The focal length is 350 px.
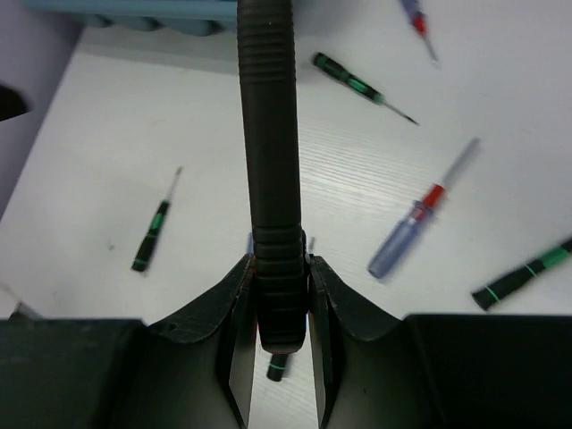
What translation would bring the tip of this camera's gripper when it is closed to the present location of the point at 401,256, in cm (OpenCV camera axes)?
(11.2, 2.0, 18.3)

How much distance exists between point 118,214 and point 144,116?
0.15 m

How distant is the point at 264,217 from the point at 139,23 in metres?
0.55

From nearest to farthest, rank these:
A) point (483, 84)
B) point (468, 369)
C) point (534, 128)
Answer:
point (468, 369) < point (534, 128) < point (483, 84)

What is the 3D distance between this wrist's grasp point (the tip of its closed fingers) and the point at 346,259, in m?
0.21

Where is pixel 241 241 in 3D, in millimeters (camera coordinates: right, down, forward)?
(-47, 33, 406)

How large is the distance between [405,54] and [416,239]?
0.658ft

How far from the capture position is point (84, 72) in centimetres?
61.1

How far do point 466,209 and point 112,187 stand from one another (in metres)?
0.46

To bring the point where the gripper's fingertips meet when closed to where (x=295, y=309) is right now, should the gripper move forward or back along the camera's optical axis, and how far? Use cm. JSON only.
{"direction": "back", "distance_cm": 2.9}

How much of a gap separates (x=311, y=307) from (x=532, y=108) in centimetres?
31.7

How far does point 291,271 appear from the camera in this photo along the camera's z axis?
0.383 feet

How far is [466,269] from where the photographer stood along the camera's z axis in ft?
1.01

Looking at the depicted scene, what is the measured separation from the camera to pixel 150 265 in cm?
45.4

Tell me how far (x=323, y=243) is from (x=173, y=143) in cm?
26.0

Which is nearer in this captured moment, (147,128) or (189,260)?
(189,260)

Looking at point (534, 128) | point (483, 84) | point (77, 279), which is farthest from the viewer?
point (77, 279)

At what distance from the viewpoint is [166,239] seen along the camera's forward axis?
1.483ft

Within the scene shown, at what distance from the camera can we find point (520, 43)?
332 millimetres

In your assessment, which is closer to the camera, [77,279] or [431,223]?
[431,223]

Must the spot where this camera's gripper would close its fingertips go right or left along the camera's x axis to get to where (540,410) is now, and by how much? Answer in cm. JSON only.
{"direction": "right", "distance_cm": 2.1}

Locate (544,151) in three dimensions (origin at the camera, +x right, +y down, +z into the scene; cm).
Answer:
(22.9, -5.4, 30.4)

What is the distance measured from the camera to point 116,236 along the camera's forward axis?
49.0 cm

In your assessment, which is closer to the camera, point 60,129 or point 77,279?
point 77,279

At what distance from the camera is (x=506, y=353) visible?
0.03 metres

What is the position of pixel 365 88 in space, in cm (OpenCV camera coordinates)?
(8.9, -13.3, 37.5)

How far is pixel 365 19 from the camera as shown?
1.333 feet
